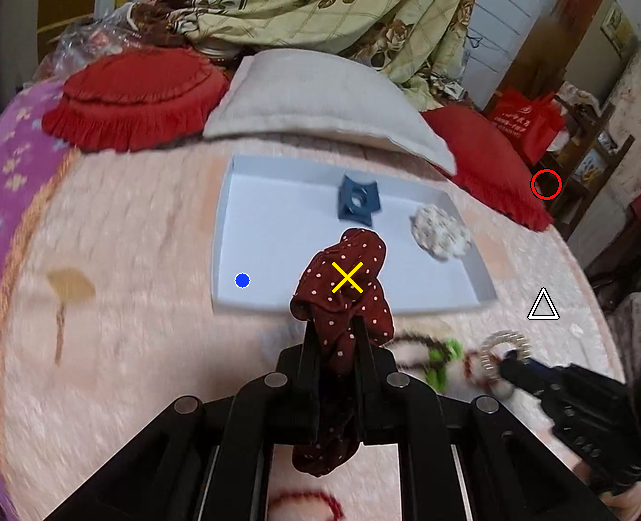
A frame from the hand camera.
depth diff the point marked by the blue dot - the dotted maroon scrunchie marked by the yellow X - 15.0 centimetres
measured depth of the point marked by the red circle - 96.1 centimetres
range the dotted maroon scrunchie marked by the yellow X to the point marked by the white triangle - 47.4 centimetres
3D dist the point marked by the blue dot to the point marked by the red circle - 130.6 centimetres
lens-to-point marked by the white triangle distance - 40.1 centimetres
